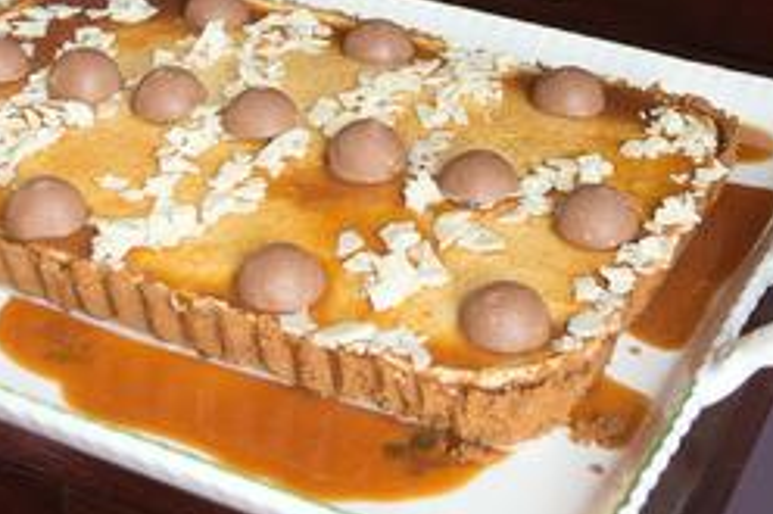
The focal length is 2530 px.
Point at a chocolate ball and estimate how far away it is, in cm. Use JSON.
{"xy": [596, 219], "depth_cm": 83.6}
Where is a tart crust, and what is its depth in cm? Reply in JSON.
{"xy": [229, 325], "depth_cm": 82.0}
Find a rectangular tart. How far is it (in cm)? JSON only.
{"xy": [275, 194], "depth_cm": 87.2}
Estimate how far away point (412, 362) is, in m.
0.791
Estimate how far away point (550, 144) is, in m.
0.893
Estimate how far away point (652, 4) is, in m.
0.976
